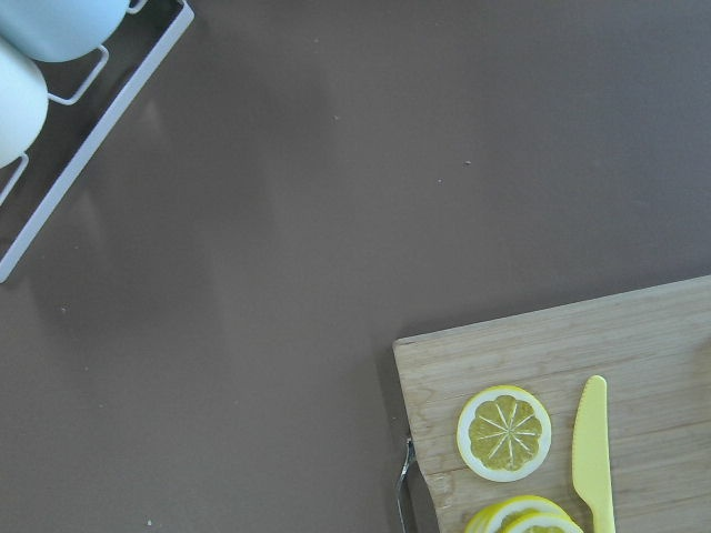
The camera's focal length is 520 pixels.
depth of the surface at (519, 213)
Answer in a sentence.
Seen from the camera, the surface at (519, 213) lies at a depth of 0.339 m.

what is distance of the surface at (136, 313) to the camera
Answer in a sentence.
The camera's distance to the surface at (136, 313) comes out to 0.345 m.

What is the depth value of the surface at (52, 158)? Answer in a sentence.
The surface at (52, 158) sits 0.344 m from the camera.

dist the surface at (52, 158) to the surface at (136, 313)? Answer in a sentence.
Taking depth into account, the surface at (52, 158) and the surface at (136, 313) are 0.118 m apart.

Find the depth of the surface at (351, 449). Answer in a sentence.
In this image, the depth of the surface at (351, 449) is roughly 0.340 m.

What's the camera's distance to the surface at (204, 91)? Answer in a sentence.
The surface at (204, 91) has a depth from the camera of 0.345 m.

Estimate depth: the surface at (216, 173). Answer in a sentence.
Relative to the camera, the surface at (216, 173) sits at a depth of 0.344 m.

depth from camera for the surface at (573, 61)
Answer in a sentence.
The range from the camera to the surface at (573, 61) is 0.339 m.

